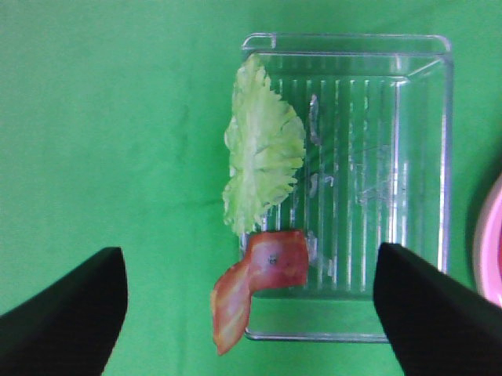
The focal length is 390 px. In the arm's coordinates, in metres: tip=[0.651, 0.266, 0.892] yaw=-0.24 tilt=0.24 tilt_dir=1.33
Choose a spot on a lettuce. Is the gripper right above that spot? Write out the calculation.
Lettuce: pixel (265, 132)
Going straight down, the gripper lands at: (245, 203)
Gap right in the picture ≈ 0.014 m
Gap up in the picture ≈ 0.040 m
Picture right, in the arm's axes = (cos(yaw), sin(yaw)) = (cos(-0.24), sin(-0.24)) = (0.971, -0.238)
Picture up, in the arm's axes = (-sin(yaw), cos(yaw)) = (0.238, 0.971)
Move = gap right × picture right + gap up × picture up = 0.014 × (0.971, -0.238) + 0.040 × (0.238, 0.971) = (0.023, 0.036) m
Goal = tip + move = (0.651, 0.266) + (0.023, 0.036) = (0.674, 0.302) m
Distance to move = √(0.023² + 0.036²) = 0.043 m
Lined up (within 0.02 m)? 0.043 ≥ 0.02, so no
